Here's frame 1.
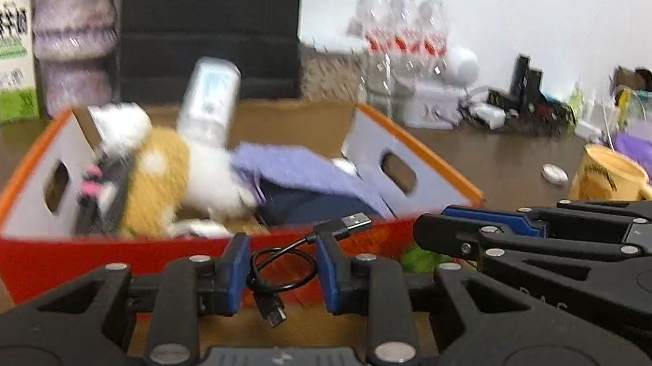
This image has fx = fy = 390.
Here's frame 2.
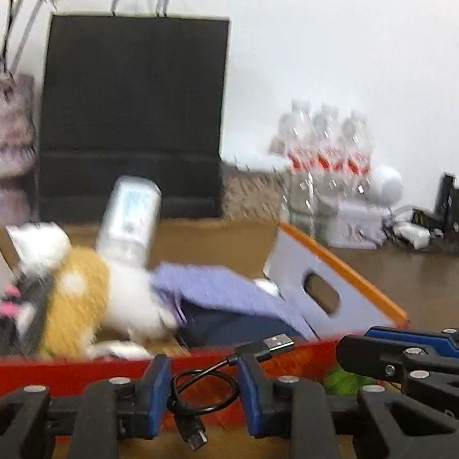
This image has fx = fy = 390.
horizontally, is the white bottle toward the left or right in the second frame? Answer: left
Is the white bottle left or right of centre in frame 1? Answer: left
